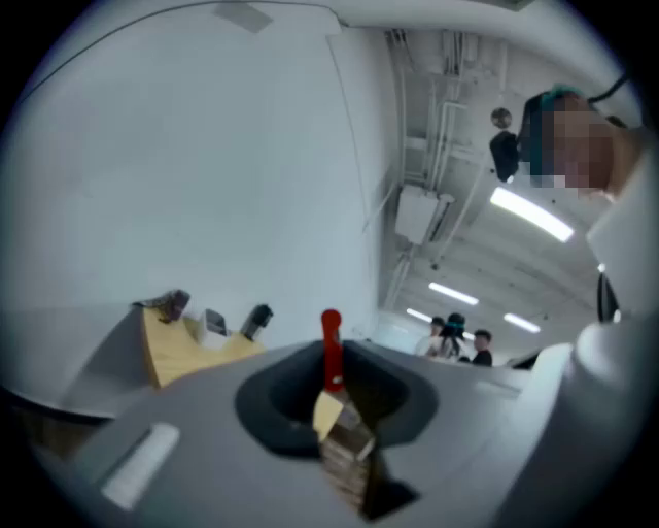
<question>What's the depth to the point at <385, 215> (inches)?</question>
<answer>about 94.3 inches</answer>
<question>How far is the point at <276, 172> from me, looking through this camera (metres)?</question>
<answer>about 0.589 metres</answer>
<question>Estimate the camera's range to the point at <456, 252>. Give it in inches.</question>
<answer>about 103.8 inches</answer>
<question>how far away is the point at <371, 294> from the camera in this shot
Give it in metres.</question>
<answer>about 3.714 metres</answer>
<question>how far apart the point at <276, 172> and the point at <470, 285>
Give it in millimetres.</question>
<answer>about 4522 millimetres</answer>
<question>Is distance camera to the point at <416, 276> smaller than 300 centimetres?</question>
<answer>no</answer>
